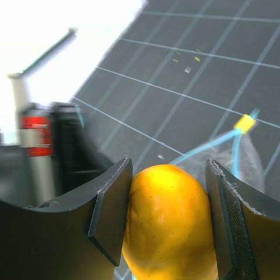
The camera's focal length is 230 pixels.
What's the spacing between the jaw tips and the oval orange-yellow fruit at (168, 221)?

0.042m

